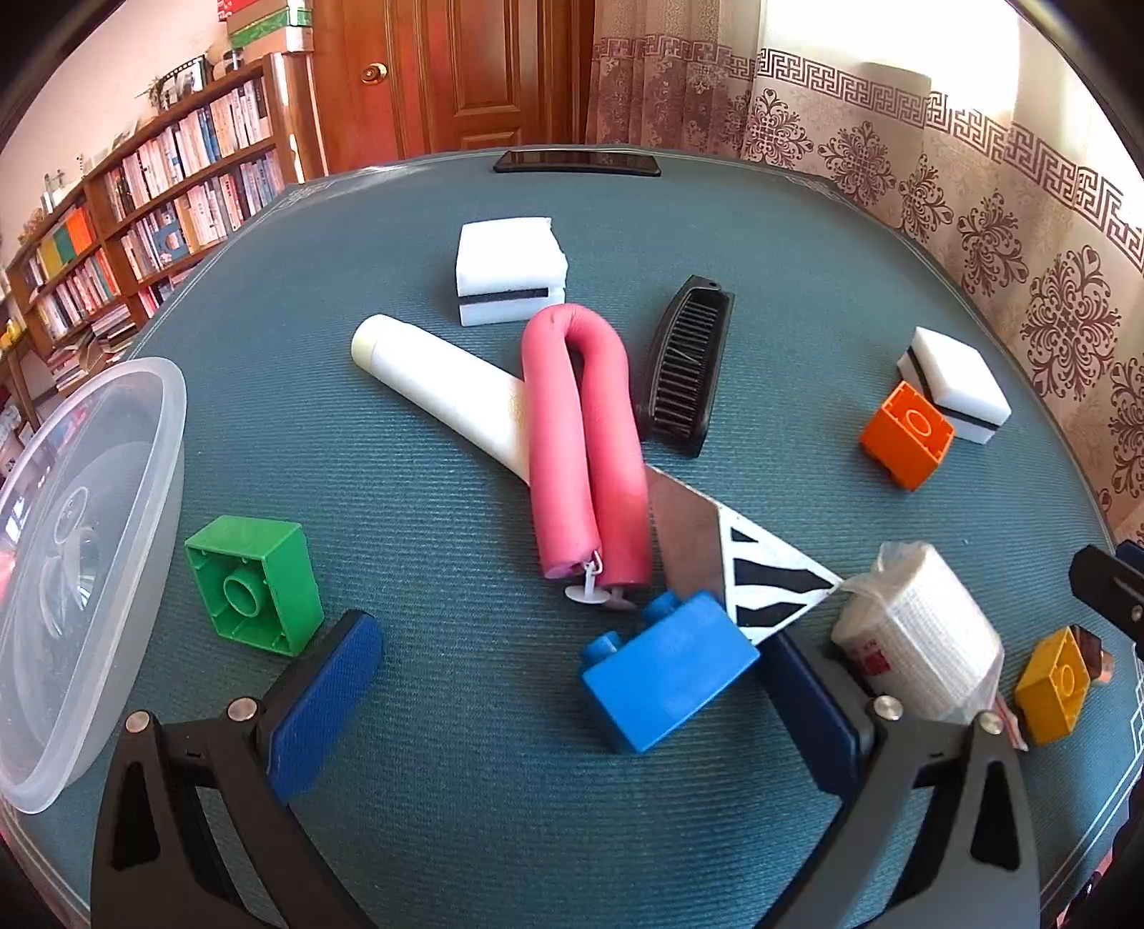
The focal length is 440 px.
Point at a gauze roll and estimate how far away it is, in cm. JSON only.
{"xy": [923, 637], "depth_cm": 7.3}
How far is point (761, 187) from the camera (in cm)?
35.5
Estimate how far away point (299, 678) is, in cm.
7.2
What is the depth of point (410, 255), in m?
0.24
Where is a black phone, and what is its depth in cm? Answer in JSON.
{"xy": [576, 161], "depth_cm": 34.7}
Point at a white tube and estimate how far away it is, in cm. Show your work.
Location: (444, 386)
Edges: (434, 417), (476, 357)
Size in pixels = √((476 - 434)² + (417 - 357)²) = 73 px
Physical size ≈ 2.5 cm
Distance from the camera = focal length × physical size / size in pixels = 440 × 2.5 / 73 = 15.1 cm
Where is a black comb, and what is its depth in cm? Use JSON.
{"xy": [687, 365], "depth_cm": 15.0}
